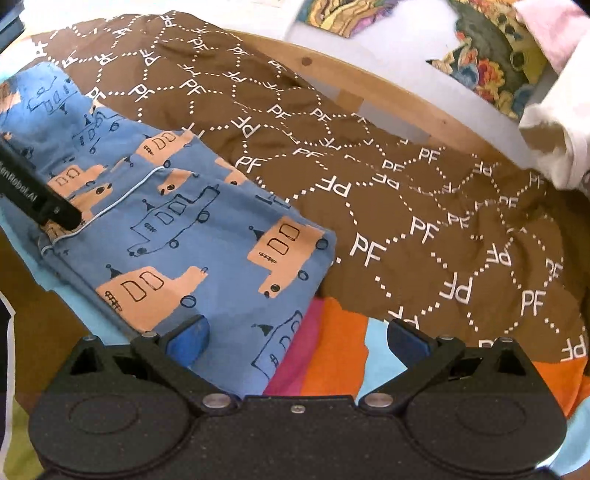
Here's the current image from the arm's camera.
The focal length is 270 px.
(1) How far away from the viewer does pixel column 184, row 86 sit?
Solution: 30.0 cm.
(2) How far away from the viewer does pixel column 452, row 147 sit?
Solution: 43.4 cm.
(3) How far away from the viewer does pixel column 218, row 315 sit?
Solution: 15.5 cm.
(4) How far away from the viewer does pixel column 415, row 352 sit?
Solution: 9.9 cm.
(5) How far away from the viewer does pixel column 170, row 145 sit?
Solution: 26.1 cm.
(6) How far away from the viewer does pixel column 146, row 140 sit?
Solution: 25.2 cm.
